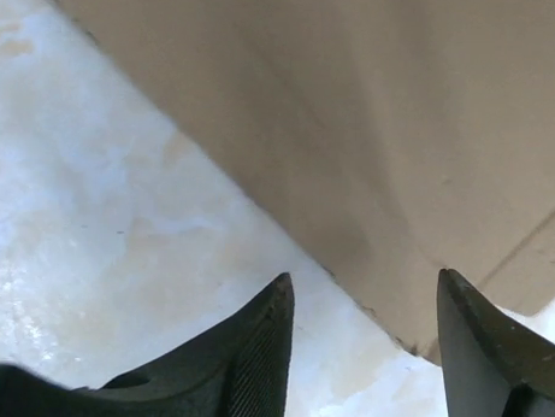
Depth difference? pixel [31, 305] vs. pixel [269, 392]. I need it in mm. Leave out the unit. 53
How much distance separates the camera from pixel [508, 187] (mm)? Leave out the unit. 177
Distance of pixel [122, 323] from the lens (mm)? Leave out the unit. 167
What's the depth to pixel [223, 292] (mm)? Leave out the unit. 170
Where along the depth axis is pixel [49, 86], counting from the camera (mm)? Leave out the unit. 148
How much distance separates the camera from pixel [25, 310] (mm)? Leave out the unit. 162
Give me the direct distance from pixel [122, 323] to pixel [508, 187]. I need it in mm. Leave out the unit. 137
